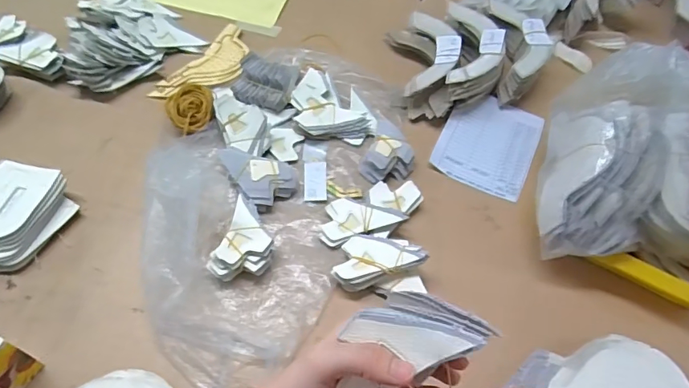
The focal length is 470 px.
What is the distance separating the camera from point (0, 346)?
1.081 ft

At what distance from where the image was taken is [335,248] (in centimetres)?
46.6

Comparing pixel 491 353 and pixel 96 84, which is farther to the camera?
pixel 96 84

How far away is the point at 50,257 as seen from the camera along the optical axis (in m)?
0.44

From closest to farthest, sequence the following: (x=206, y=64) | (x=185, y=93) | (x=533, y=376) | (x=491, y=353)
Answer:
(x=533, y=376)
(x=491, y=353)
(x=185, y=93)
(x=206, y=64)

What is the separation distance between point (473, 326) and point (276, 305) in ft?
0.70

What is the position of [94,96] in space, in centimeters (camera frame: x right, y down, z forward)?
(-29.5, -11.5, 54.7)

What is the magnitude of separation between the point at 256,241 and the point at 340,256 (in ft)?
0.27

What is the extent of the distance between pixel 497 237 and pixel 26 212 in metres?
0.47

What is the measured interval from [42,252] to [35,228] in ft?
0.08

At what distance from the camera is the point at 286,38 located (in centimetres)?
64.5

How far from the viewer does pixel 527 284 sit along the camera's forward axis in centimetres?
47.5

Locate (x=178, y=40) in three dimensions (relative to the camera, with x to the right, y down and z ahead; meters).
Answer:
(-0.213, -0.197, 0.602)

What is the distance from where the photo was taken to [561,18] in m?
0.69

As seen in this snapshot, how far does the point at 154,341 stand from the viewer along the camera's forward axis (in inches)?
16.02

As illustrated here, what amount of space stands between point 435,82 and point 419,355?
0.37 meters

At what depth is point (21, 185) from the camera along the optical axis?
0.45 m

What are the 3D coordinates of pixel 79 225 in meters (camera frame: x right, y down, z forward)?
(-0.263, 0.032, 0.459)

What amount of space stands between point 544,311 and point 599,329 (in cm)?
4.9

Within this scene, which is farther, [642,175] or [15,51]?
[15,51]

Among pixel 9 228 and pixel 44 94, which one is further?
pixel 44 94

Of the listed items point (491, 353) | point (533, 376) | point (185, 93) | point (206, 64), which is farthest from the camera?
point (206, 64)

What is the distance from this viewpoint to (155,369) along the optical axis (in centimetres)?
39.2
